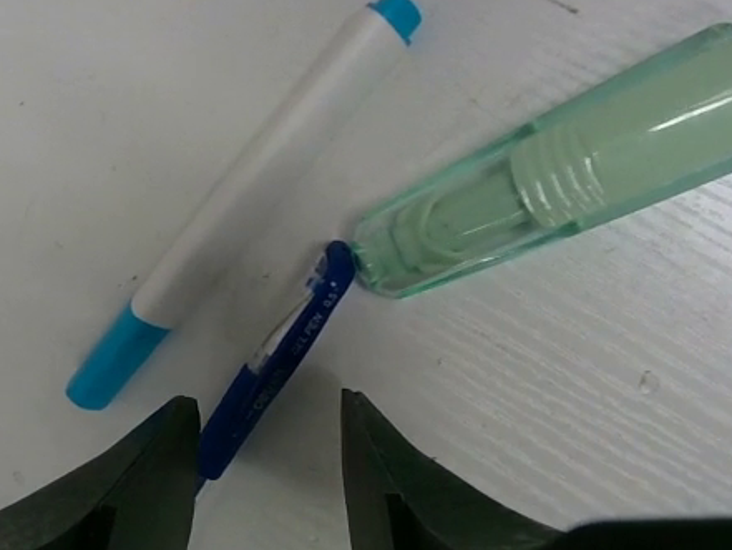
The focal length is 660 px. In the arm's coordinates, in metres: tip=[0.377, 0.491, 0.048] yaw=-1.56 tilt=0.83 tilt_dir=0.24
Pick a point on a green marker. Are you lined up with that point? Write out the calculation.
Green marker: pixel (699, 110)
Going straight down, the gripper lands at: (274, 402)
Offset right in the image ~ 0.085 m
Offset up in the image ~ 0.059 m
Image right, in the arm's axes = (cos(yaw), sin(yaw)) = (cos(-1.56), sin(-1.56)) = (0.011, -1.000)
Image up, in the arm's axes = (-sin(yaw), cos(yaw)) = (1.000, 0.011)
Move = offset right * image right + offset up * image up = 0.085 * (0.011, -1.000) + 0.059 * (1.000, 0.011) = (0.060, -0.084) m
Goal = tip + move = (0.377, 0.491) + (0.060, -0.084) = (0.437, 0.407) m
Length of the move = sqrt(0.060**2 + (-0.084)**2) = 0.103 m
Lined up (within 0.02 m)? 0.103 >= 0.02, so no
